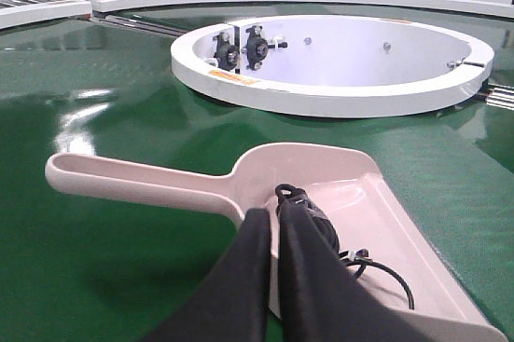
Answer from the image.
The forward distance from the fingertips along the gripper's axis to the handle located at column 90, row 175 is 7 in.
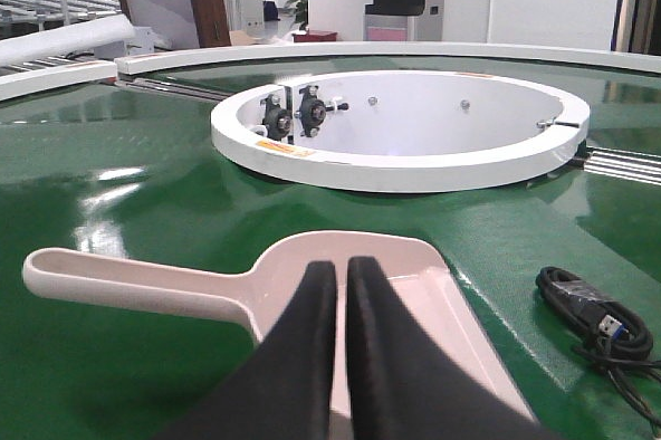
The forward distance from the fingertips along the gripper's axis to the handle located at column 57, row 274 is 6 in.
